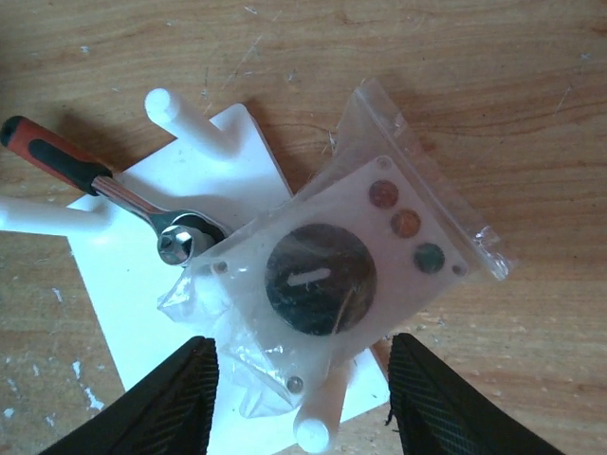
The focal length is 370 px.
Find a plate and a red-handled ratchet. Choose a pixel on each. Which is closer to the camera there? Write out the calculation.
Plate: pixel (323, 275), depth ≈ 11.5 cm
Red-handled ratchet: pixel (56, 156), depth ≈ 18.8 cm
Depths: 11.5 < 18.8
Closer to the camera: plate
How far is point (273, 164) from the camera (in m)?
0.180
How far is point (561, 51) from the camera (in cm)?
17.4
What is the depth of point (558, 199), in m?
0.168
